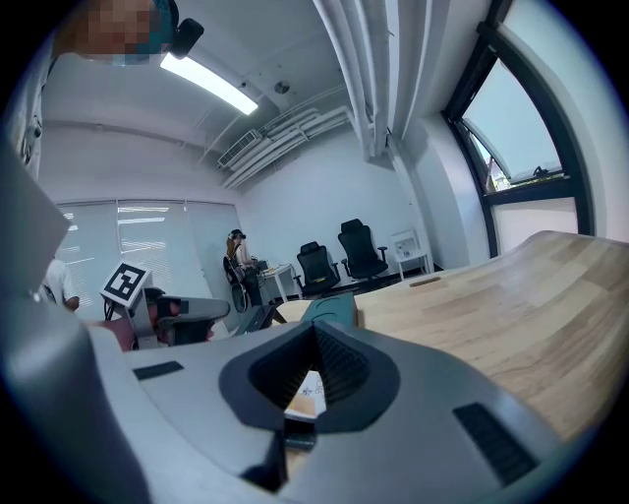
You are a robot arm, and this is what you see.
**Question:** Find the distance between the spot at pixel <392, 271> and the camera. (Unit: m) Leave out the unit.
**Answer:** 2.262

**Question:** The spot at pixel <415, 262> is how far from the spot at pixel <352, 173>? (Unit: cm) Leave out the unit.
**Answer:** 177.4

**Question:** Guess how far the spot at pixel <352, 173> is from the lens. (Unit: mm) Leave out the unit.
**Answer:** 2289

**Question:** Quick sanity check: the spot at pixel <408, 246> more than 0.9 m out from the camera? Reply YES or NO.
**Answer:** YES

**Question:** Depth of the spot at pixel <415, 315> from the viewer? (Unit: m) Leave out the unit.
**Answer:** 0.328

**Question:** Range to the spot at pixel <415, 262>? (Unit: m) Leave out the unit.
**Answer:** 2.100

